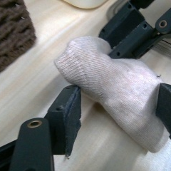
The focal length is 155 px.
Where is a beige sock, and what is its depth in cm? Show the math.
Pixel: (117, 91)
Endpoints: (104, 108), (143, 63)
Span in pixels = sqrt((143 - 104)**2 + (108 - 63)**2) = 60 px
Physical span ~ 4.0 cm
Depth = focal length * physical span / span in pixels = 155 * 4.0 / 60 = 10.3 cm
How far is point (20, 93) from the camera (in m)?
0.123
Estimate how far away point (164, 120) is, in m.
0.084
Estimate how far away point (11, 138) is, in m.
0.106
